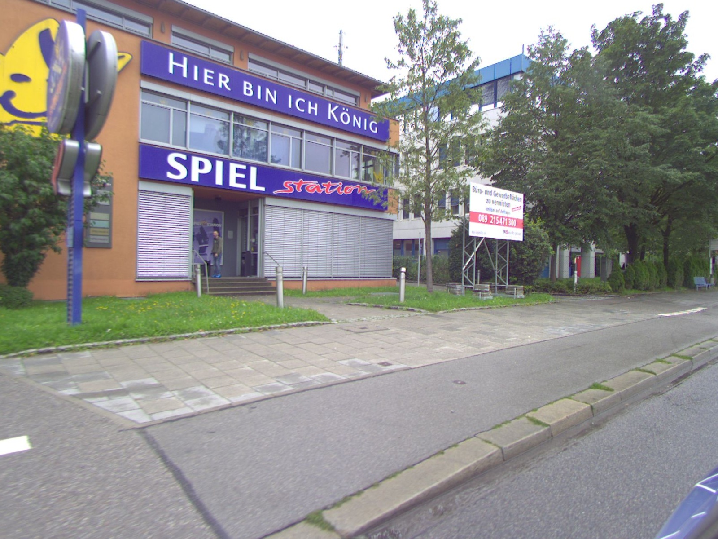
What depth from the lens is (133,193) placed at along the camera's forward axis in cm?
1381

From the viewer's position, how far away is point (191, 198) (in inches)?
676

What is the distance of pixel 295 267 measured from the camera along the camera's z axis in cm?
1789

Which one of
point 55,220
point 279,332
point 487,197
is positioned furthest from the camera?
point 487,197

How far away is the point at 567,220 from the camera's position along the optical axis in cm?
1949

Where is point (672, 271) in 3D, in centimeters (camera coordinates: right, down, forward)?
(1668, 12, 2392)

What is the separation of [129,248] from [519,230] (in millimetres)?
12465

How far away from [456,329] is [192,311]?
4.86 m

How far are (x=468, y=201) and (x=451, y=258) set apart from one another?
10.6 m

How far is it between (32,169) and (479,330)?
377 inches

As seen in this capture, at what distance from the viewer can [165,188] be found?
569 inches

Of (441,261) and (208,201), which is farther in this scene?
(441,261)

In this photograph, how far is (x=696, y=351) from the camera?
24.6 feet

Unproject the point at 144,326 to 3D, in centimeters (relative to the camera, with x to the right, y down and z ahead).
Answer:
(-322, 83, 664)

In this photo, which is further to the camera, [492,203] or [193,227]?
[193,227]

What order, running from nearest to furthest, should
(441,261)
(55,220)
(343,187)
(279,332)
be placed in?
1. (279,332)
2. (55,220)
3. (343,187)
4. (441,261)

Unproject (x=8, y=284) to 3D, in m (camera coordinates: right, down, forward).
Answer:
(-8.06, 0.32, 10.15)

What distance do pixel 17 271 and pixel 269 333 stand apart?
7210mm

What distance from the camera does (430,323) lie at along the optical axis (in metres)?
9.01

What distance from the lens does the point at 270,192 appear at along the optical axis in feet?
55.1

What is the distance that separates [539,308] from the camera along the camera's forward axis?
41.2 feet

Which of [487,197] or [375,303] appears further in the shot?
[487,197]

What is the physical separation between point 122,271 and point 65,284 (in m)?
1.54
